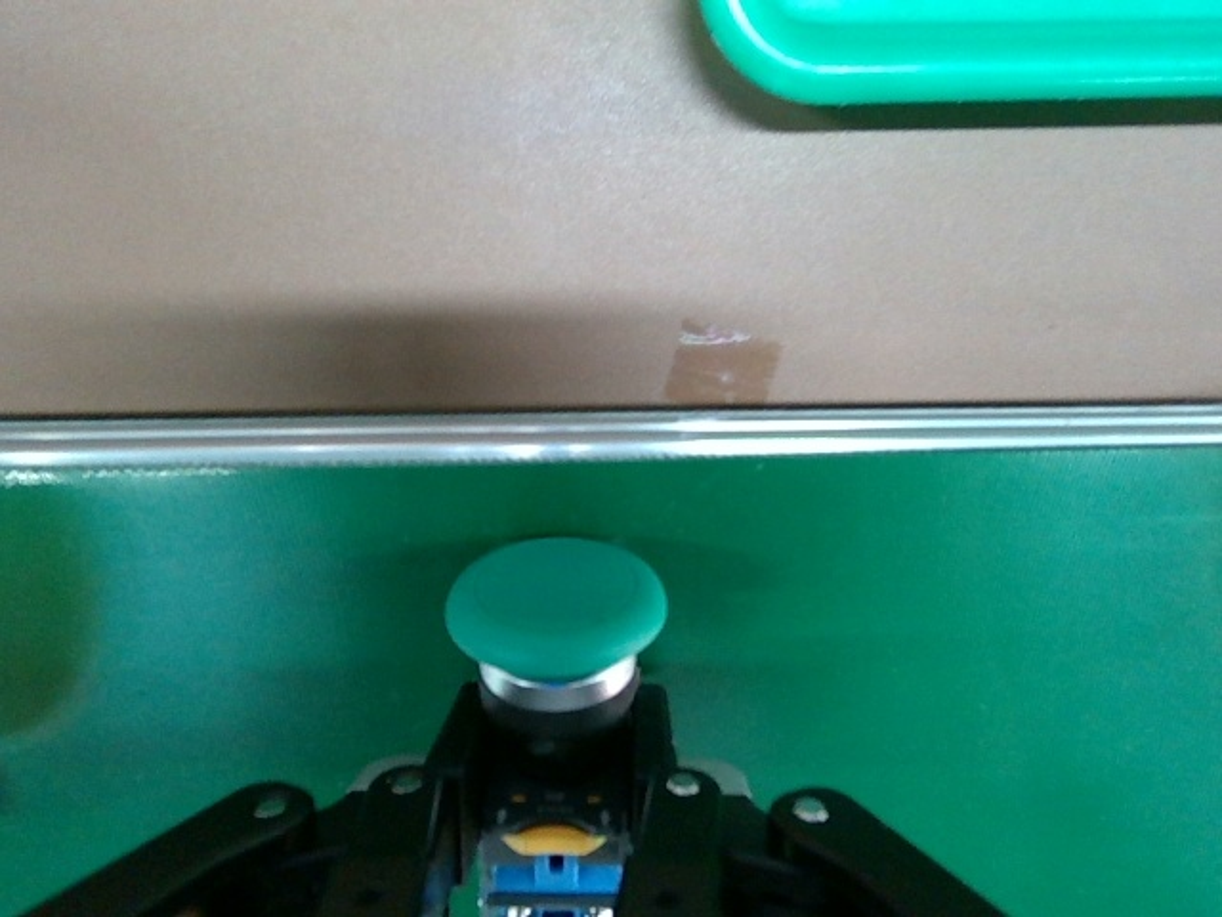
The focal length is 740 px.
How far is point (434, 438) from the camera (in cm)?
14.6
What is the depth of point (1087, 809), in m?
0.17
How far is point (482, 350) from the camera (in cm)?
20.7
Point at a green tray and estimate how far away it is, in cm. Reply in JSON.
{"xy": [821, 52], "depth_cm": 16.8}
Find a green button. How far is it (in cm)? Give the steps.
Pixel: (548, 610)
Opposite edges: (447, 609), (665, 609)
Apparent size = 665 - 447 = 218 px
Real size ≈ 3.9 cm
Depth = focal length × real size / apparent size = 740 × 3.9 / 218 = 13.2 cm
